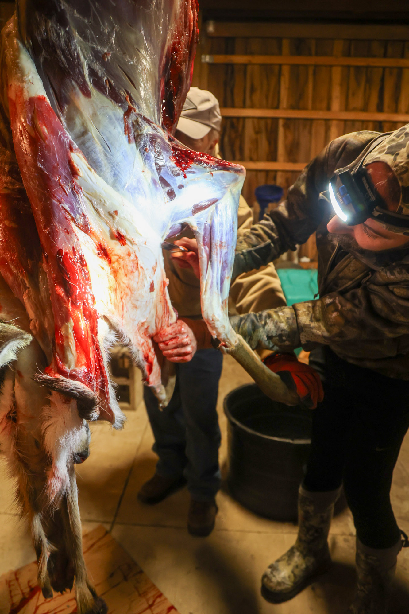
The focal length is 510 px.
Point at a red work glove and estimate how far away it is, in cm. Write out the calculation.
Location: (298, 376)
Edges: (272, 353), (322, 399)
Size in the image = sqrt((322 - 272)^2 + (399 - 353)^2) = 68 px
Physical size ≈ 16.9 cm
Depth = focal length * physical size / size in the image = 510 * 16.9 / 68 = 126.8 cm
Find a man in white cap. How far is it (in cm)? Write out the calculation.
Location: (202, 372)
Edges: (190, 532), (218, 102)
Size in the image = sqrt((218 - 190)^2 + (532 - 102)^2) = 431 px
Physical size ≈ 153.6 cm
Depth = focal length * physical size / size in the image = 510 * 153.6 / 431 = 181.8 cm
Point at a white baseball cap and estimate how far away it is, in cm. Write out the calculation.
Location: (199, 114)
Edges: (193, 138), (205, 89)
Size in the image = sqrt((205 - 193)^2 + (138 - 89)^2) = 50 px
Physical size ≈ 16.4 cm
Depth = focal length * physical size / size in the image = 510 * 16.4 / 50 = 167.3 cm
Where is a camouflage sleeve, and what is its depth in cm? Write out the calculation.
Location: (298, 207)
Edges: (234, 277), (363, 130)
Size in the image = sqrt((363 - 234)^2 + (277 - 130)^2) = 196 px
Physical size ≈ 55.7 cm
Depth = focal length * physical size / size in the image = 510 * 55.7 / 196 = 144.9 cm
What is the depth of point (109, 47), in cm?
93.3
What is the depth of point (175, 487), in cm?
206.3
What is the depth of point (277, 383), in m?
1.201
